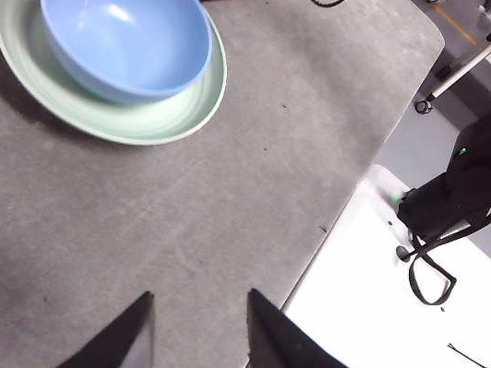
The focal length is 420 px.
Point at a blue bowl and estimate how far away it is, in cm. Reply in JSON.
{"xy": [133, 40], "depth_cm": 41.5}
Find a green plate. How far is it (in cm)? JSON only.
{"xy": [165, 121], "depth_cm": 40.7}
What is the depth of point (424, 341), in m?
0.426
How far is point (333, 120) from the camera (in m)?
0.534
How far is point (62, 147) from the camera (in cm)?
35.2
